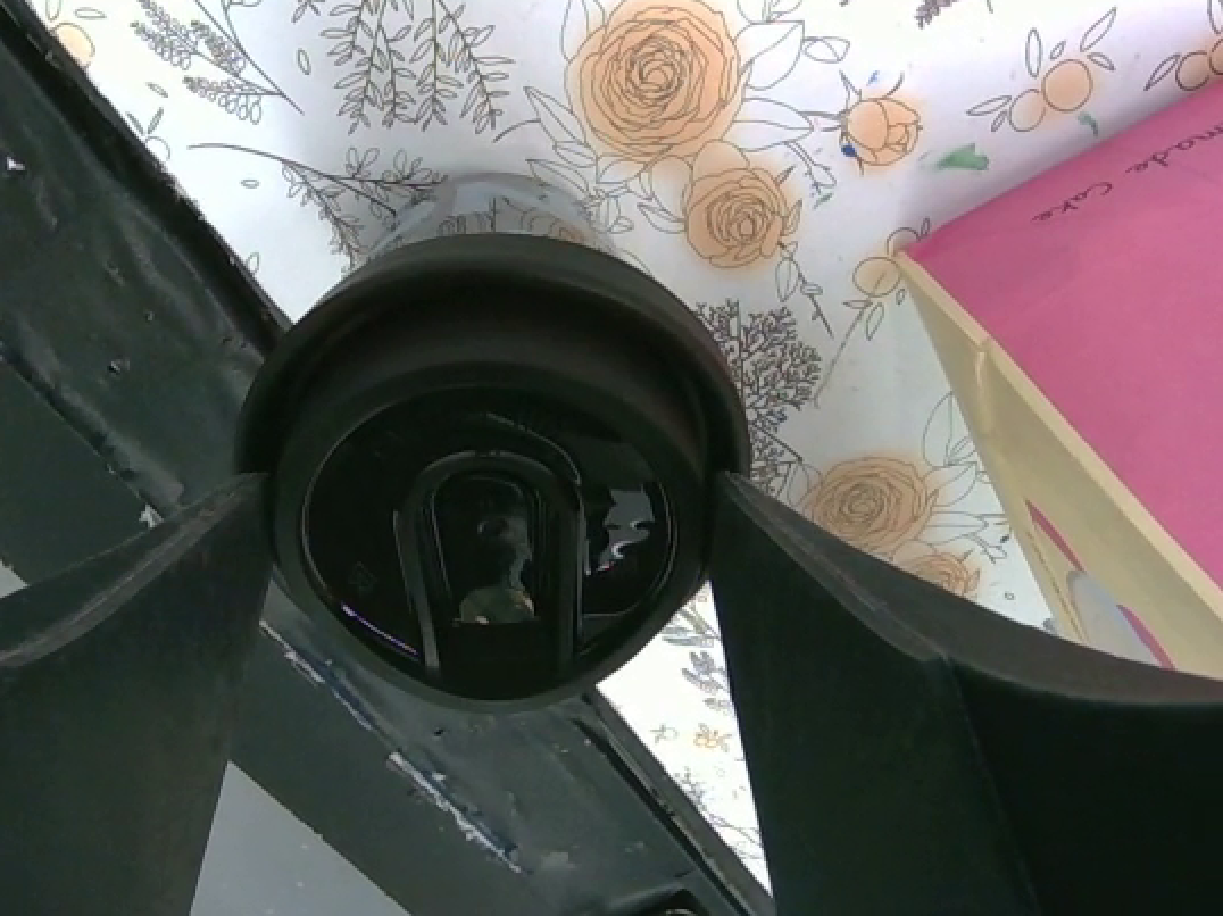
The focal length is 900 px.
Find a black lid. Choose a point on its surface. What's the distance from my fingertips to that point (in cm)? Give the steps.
Where the fingertips would meet: at (488, 495), depth ≈ 14.9 cm
Black lid: at (492, 419), depth ≈ 13.3 cm
Ahead = object depth − fingertip depth = 13.3 − 14.9 = -1.6 cm
Right of the fingertips ≈ 0.1 cm
Down from the fingertips ≈ -1.3 cm
Total distance = √(ahead² + right² + down²) = √((-1.6)² + 0.1² + (-1.3)²) = 2.1 cm
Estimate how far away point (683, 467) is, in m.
0.135
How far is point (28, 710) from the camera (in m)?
0.072
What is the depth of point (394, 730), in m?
0.324
